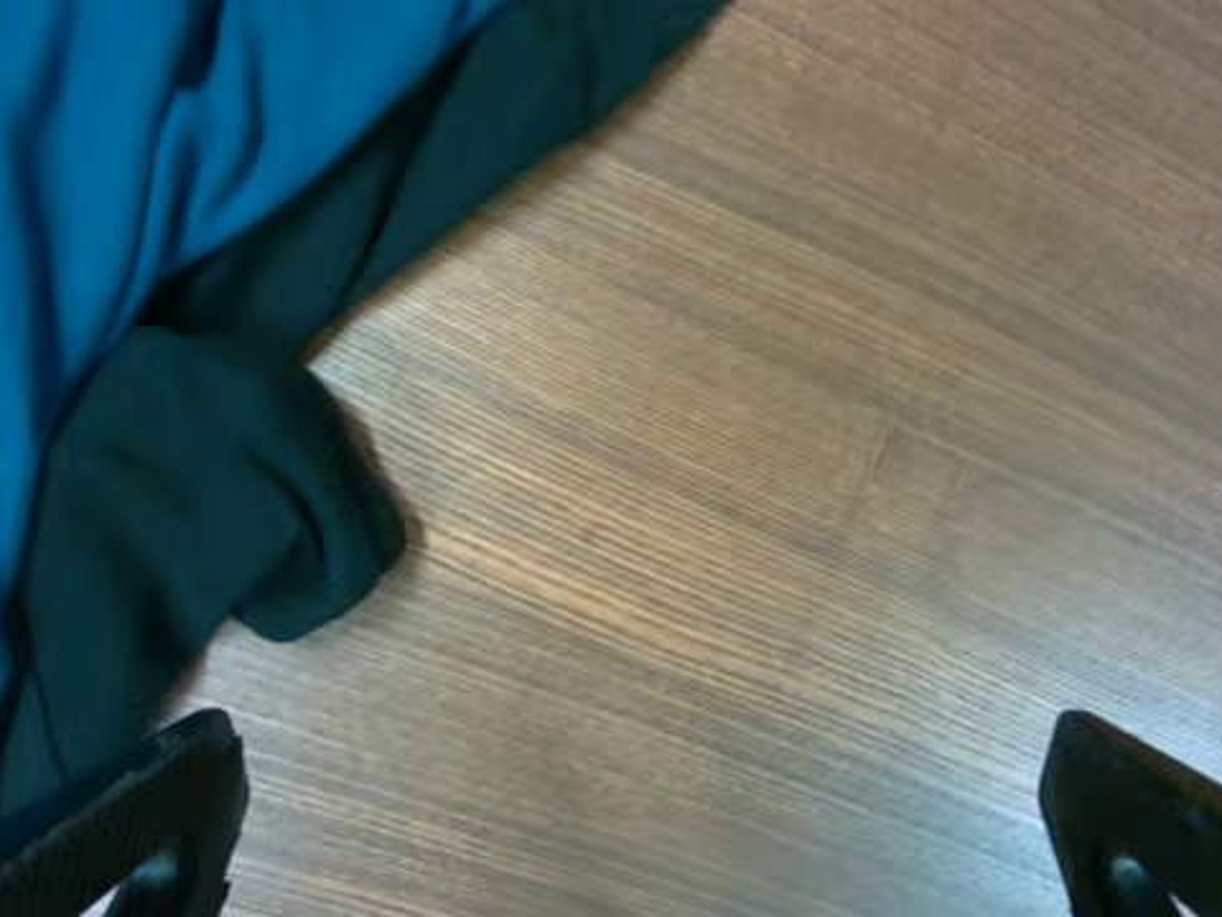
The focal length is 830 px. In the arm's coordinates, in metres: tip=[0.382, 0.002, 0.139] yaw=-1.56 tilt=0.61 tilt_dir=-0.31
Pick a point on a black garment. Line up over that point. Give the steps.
Black garment: at (217, 518)
Where the gripper would land: (534, 635)
Gap right in the picture ≈ -0.078 m
Gap up in the picture ≈ 0.031 m
Picture right, in the arm's axes = (cos(yaw), sin(yaw)) = (cos(-1.56), sin(-1.56)) = (0.011, -1.000)
Picture up, in the arm's axes = (-sin(yaw), cos(yaw)) = (1.000, 0.011)
Move = gap right × picture right + gap up × picture up = -0.078 × (0.011, -1.000) + 0.031 × (1.000, 0.011) = (0.030, 0.078) m
Goal = tip + move = (0.382, 0.002) + (0.030, 0.078) = (0.412, 0.080) m
Length of the move = √(0.030² + 0.078²) = 0.084 m
Already lined up (within 0.02 m)? 0.084 ≥ 0.02, so no
